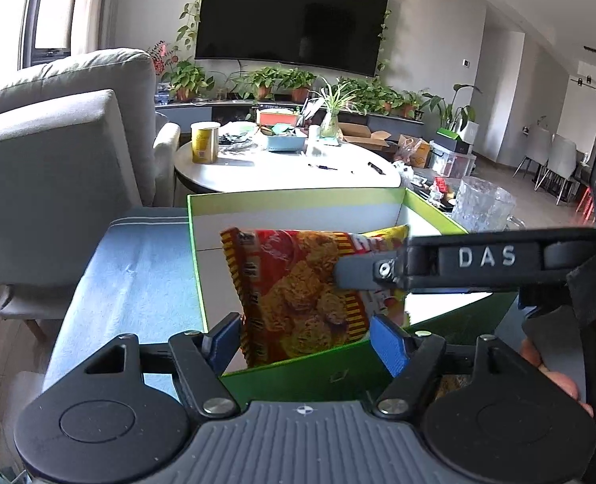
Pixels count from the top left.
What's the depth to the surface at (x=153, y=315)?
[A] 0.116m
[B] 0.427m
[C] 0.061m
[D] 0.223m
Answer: D
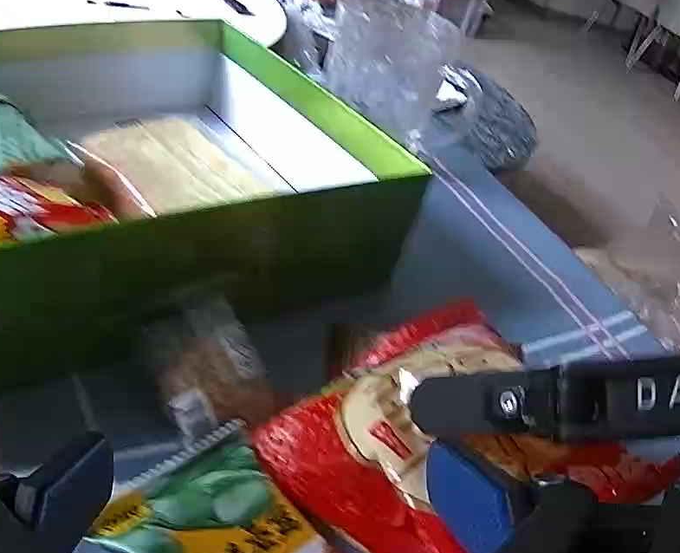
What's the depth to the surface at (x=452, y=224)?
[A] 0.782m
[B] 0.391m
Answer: B
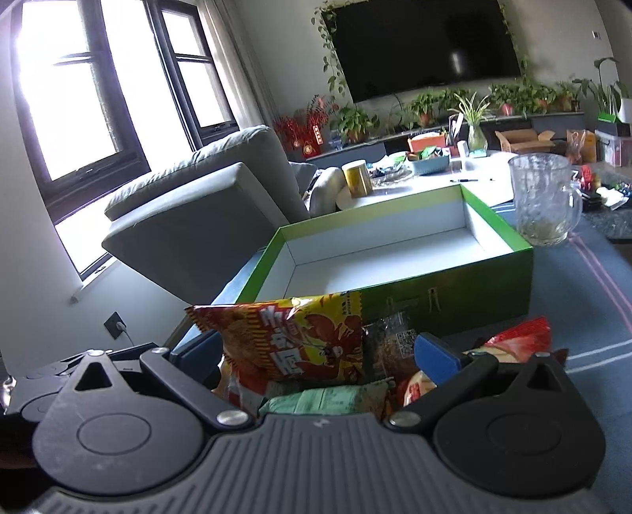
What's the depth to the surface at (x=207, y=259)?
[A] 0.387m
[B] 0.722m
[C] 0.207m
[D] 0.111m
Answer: B
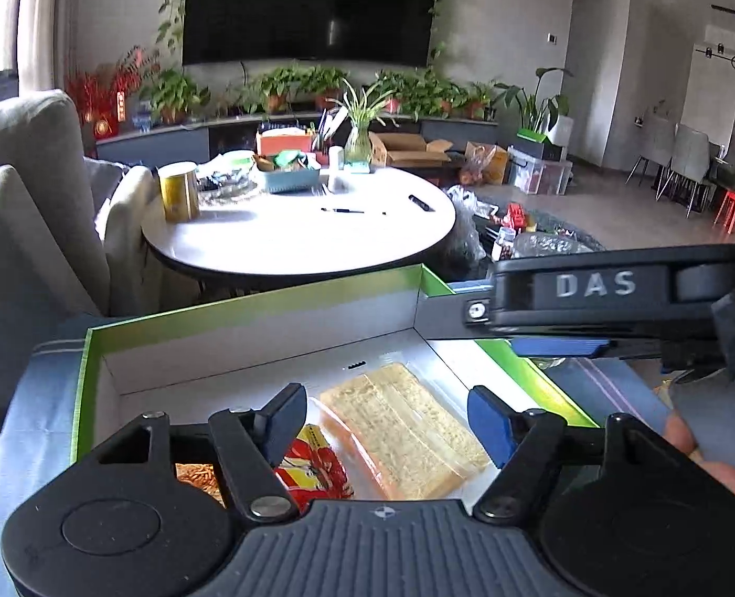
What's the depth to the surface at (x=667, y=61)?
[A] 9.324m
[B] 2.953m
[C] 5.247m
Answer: B
